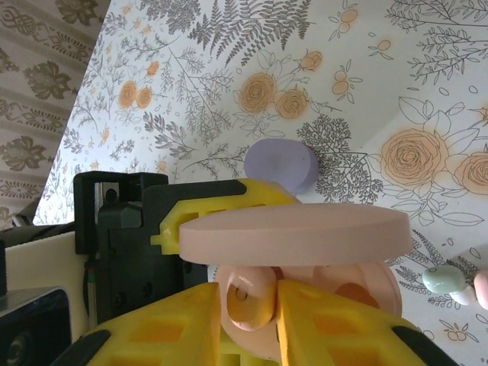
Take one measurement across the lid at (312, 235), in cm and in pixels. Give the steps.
Real span ≈ 5.5 cm
Opposite edges: (179, 235), (410, 235)
Apparent span = 410 − 179 = 231 px
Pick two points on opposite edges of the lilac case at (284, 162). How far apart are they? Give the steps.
Real span ≈ 5.9 cm
Opposite edges: (249, 150), (318, 175)
Apparent span = √((318 − 249)² + (175 − 150)²) = 73 px
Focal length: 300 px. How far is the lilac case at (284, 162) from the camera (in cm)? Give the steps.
Distance = focal length × real span / apparent span = 300 × 5.9 / 73 = 24.2 cm
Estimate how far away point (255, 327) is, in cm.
8.6
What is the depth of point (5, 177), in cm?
53.4
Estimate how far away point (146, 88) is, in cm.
38.5
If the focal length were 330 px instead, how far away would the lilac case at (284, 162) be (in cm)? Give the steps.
Distance = focal length × real span / apparent span = 330 × 5.9 / 73 = 26.7 cm
